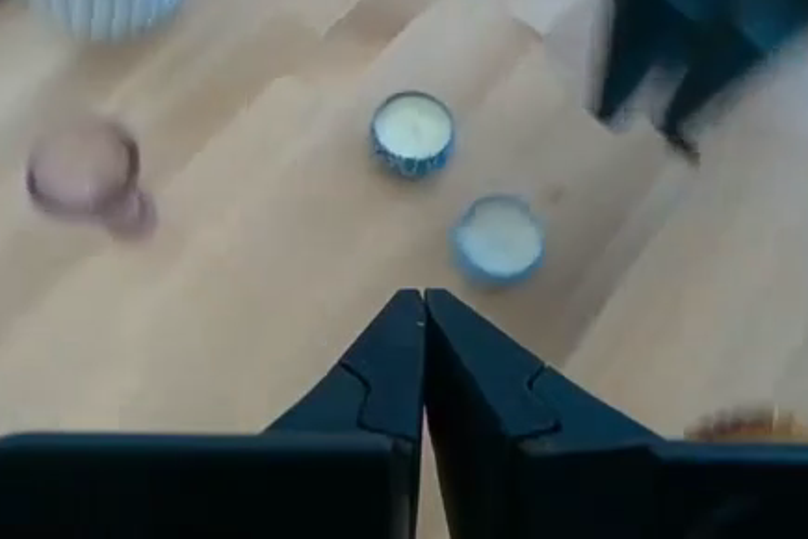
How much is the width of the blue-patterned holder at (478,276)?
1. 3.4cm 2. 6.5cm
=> 2
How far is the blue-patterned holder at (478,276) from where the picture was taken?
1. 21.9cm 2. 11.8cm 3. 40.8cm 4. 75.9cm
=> 3
